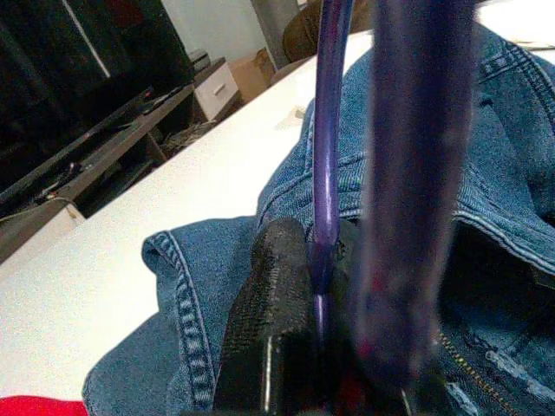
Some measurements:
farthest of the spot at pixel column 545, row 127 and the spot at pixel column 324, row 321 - the spot at pixel column 545, row 127
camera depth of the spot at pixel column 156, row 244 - 17.7 cm
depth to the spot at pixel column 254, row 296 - 6.4 cm
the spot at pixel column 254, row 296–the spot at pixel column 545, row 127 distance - 21.3 cm
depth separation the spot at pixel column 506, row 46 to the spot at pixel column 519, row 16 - 32.7 cm
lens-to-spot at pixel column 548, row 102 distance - 19.7 cm
